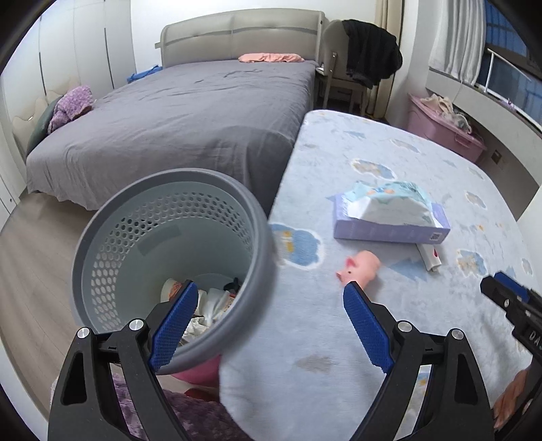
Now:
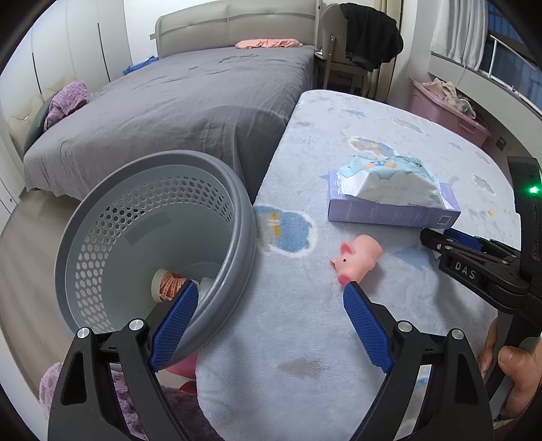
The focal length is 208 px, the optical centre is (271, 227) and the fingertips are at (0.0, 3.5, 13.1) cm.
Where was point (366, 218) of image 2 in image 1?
[366, 236]
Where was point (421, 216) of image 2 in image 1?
[414, 233]
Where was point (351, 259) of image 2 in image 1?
[355, 271]
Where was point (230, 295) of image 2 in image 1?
[252, 302]
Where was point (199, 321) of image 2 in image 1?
[227, 324]
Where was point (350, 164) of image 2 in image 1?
[354, 189]
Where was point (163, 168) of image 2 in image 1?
[179, 184]
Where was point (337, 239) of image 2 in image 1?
[341, 254]
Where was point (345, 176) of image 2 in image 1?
[350, 201]
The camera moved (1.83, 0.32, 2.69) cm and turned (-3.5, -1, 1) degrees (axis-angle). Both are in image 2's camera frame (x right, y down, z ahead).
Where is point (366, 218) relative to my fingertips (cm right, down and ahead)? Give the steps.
Match in image 1: (366, 236)
Lens distortion: small
Corrected for the turn = (366, 236) rotated by (3.5, 1, -1) degrees = (370, 222)
Shift in x = 370 - 366 = 4 px, too small to triangulate
Depth by eye ≈ 18.9 cm
Right of the camera ≈ 9.3 cm
Down from the camera ≈ -0.8 cm
From the fingertips = (right, down, depth) - fingertips = (9.3, -0.8, 18.9) - (0.0, 3.5, 13.1) = (9.3, -4.3, 5.8) cm
Is that point where the fingertips would close? no
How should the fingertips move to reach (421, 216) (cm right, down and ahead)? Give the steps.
Match in image 1: (414, 233)
Lens distortion: too large to triangulate
Depth by eye ≈ 17.0 cm
Right of the camera ≈ 15.0 cm
Down from the camera ≈ -1.1 cm
From the fingertips = (right, down, depth) - fingertips = (15.0, -1.1, 17.0) - (0.0, 3.5, 13.1) = (15.0, -4.6, 3.9) cm
Is that point where the fingertips would close? no
